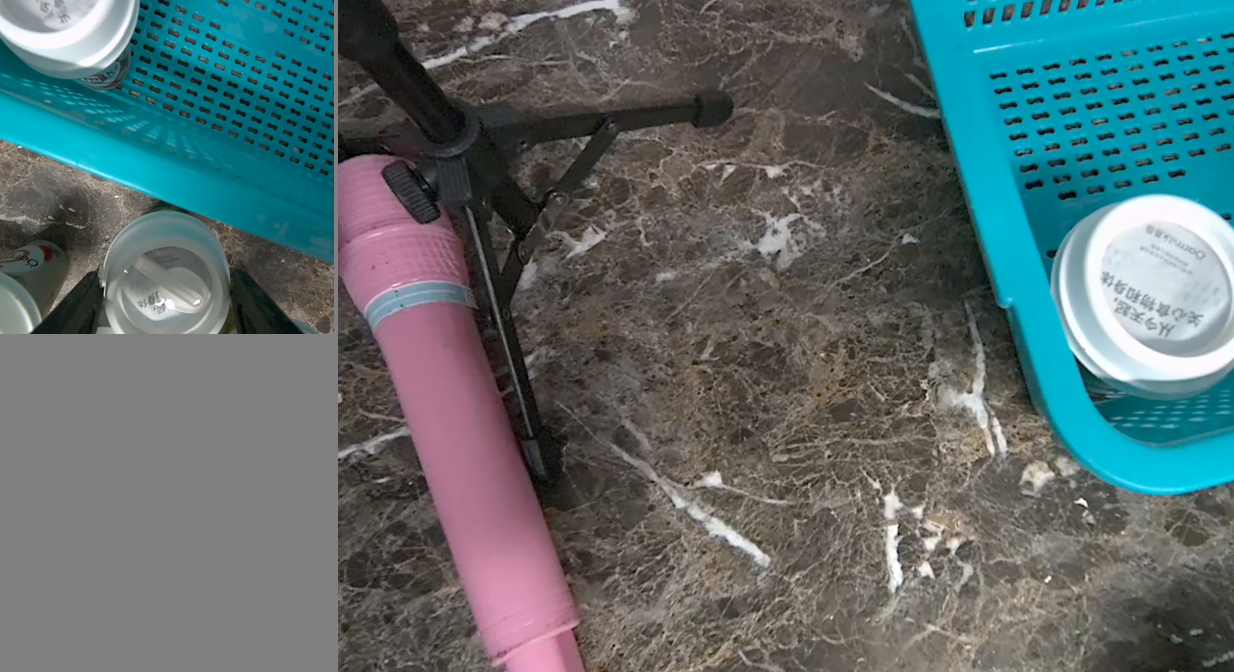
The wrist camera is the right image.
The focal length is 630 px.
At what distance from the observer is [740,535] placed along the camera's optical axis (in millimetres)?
269

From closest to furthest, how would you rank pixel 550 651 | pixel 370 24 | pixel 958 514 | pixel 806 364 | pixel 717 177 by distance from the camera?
1. pixel 370 24
2. pixel 550 651
3. pixel 958 514
4. pixel 806 364
5. pixel 717 177

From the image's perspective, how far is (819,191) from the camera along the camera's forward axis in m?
0.318

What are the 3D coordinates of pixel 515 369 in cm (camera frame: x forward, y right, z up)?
(26.5, -10.4, -1.4)

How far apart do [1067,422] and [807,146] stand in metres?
0.204

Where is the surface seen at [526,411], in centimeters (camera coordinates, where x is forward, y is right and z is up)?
(26.7, -10.2, -2.9)

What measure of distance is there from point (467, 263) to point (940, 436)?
219 mm

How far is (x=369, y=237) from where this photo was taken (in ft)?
0.886

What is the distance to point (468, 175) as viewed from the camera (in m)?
0.243

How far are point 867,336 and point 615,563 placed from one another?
0.143 metres

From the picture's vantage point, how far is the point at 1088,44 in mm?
332

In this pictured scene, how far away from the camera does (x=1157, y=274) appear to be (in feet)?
0.718

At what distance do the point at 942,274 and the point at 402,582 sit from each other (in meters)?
0.262

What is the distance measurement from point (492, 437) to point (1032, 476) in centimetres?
22.5

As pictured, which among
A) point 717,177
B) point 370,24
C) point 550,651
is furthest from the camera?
point 717,177

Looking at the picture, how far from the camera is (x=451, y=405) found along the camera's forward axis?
0.854 feet

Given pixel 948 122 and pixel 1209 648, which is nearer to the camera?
pixel 948 122

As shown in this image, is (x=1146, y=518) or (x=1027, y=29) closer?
(x=1146, y=518)

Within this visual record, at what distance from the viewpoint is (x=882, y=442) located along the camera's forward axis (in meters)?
0.277

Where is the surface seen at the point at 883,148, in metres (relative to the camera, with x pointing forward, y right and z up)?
(0.323, 0.052, 0.089)

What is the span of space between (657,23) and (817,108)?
0.098 metres

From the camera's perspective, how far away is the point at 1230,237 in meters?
0.210

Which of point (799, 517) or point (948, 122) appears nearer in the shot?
point (948, 122)
